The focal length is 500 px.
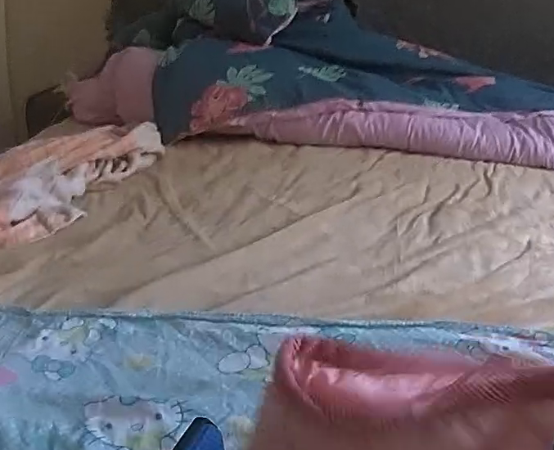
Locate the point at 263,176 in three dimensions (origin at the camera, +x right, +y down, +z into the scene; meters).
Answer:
(-0.028, -0.093, 0.963)

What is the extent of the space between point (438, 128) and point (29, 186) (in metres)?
0.85

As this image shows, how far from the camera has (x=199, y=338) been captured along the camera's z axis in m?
0.51

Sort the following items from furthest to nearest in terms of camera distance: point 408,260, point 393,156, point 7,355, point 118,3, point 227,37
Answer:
point 118,3 > point 227,37 > point 393,156 > point 408,260 > point 7,355

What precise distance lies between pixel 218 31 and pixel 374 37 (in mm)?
425

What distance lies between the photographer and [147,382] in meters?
0.45

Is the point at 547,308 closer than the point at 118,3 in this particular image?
Yes

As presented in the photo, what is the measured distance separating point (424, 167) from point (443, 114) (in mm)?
163

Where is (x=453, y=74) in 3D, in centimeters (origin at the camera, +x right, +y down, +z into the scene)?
(43.5, -40.1, 120.6)

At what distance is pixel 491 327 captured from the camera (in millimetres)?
498

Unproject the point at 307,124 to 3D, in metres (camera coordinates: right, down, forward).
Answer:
(0.061, -0.222, 1.102)

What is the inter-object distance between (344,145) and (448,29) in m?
0.89

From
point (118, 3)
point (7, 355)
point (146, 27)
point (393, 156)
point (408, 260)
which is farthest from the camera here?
point (118, 3)

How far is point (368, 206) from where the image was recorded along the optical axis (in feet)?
2.69

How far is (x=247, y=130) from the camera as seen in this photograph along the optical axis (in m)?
1.17

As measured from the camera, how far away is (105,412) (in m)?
0.41

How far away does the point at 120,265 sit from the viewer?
0.67m

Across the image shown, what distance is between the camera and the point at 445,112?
1.09m

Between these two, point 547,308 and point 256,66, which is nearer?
point 547,308

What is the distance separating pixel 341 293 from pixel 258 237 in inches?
7.21

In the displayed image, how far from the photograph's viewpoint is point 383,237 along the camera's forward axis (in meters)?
0.72

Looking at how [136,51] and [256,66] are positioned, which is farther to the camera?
[136,51]

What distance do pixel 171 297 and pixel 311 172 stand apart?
48.3 cm
